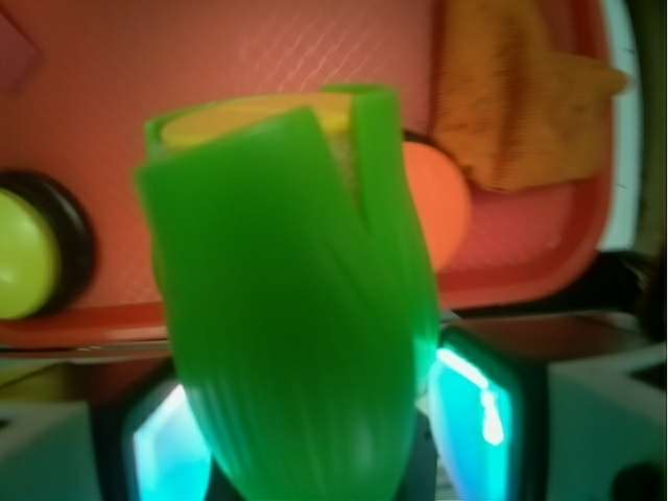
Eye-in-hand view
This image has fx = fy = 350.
Out of the spot at (576, 201) and the spot at (272, 29), which one is the farther away? -> the spot at (576, 201)
Tell me the distance between the camera and the spot at (351, 29). -> 6.7 inches
Estimate depth: the spot at (136, 232). -> 7.5 inches
Camera distance of the spot at (425, 43)? -> 6.8 inches
Estimate how far from the lens the spot at (459, 89) is. -> 6.6 inches
distance camera the spot at (604, 145) -> 6.6 inches
How much is the distance from the spot at (604, 145) to the spot at (272, 29)? -> 7.2 inches
